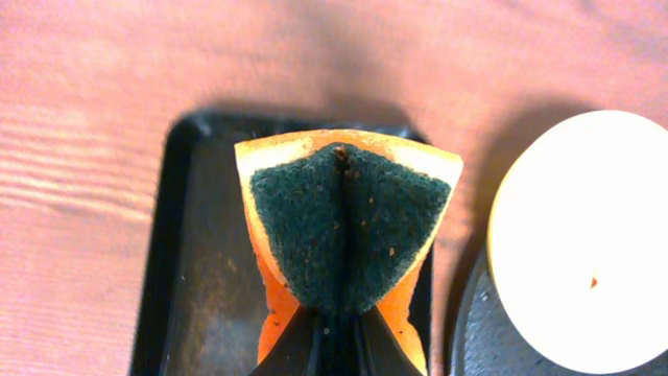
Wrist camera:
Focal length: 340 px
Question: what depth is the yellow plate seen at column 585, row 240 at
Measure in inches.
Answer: The depth is 10.3 inches.

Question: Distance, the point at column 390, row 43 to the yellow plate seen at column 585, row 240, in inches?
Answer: 8.9 inches or so.

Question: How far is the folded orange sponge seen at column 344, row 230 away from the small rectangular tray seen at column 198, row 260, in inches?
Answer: Around 8.0 inches.

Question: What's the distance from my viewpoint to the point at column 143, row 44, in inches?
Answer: Looks like 11.1 inches.

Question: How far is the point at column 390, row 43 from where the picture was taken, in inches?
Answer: 11.8 inches or so.

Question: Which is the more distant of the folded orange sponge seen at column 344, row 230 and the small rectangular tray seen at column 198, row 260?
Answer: The small rectangular tray, by depth.

